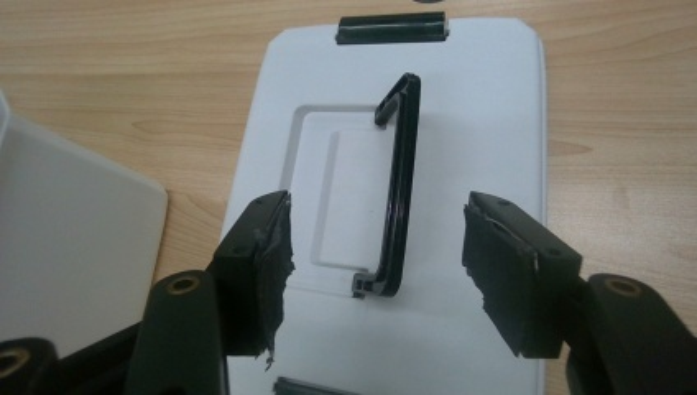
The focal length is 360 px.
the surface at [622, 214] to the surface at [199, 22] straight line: 331 mm
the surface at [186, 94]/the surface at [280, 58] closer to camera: the surface at [280, 58]
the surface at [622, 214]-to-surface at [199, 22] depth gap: 109 mm
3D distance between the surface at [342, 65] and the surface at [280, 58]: 44 mm
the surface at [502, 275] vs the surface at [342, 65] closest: the surface at [502, 275]
